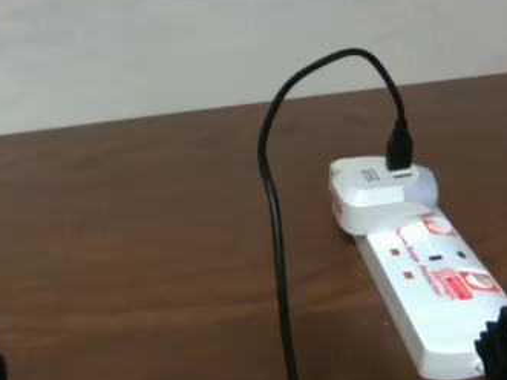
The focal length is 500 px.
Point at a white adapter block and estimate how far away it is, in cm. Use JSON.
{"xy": [444, 298], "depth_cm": 28.1}
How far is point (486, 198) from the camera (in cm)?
39.1
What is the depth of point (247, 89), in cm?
61.7
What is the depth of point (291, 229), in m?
0.389
